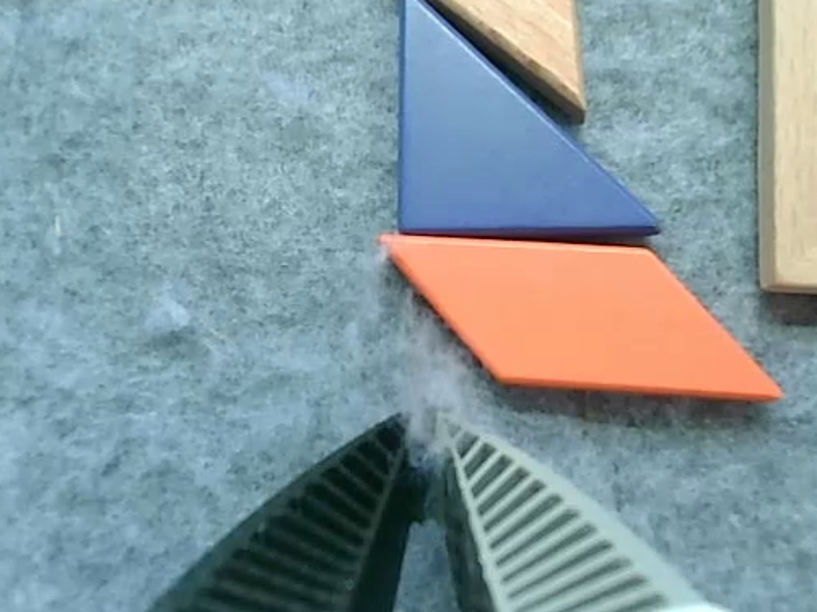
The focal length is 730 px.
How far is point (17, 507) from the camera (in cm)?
13.6
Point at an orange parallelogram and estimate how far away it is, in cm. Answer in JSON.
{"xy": [550, 313], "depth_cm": 12.6}
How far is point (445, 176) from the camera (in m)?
0.130
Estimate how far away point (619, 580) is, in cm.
8.7
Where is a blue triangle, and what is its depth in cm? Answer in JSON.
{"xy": [490, 166], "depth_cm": 13.0}
